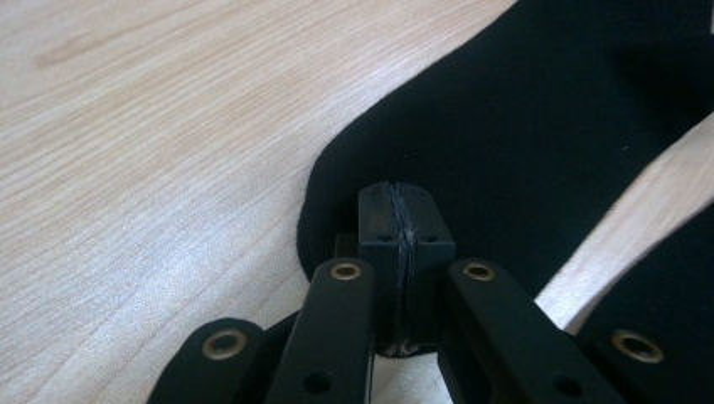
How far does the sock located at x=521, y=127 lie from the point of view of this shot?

0.123 meters.

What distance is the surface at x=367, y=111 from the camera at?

0.133 meters.

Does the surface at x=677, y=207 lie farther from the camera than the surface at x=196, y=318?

Yes.

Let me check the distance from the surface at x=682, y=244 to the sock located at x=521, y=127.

0.068 meters.

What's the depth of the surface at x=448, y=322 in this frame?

0.076 meters.

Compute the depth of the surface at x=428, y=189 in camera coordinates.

0.106 meters.

